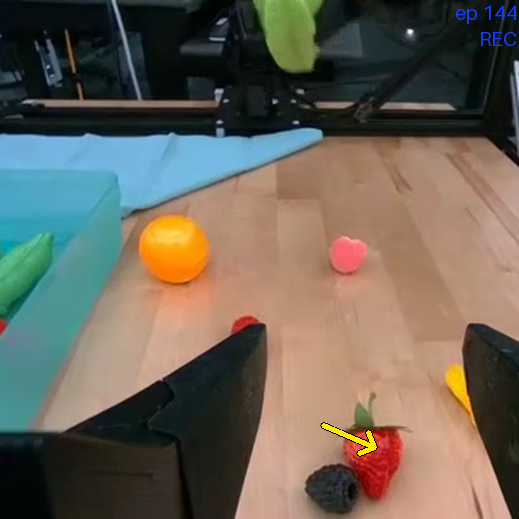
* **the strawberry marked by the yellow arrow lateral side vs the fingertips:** Right.
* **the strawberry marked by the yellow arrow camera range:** 243 mm.
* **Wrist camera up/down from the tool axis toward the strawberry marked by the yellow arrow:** Down.
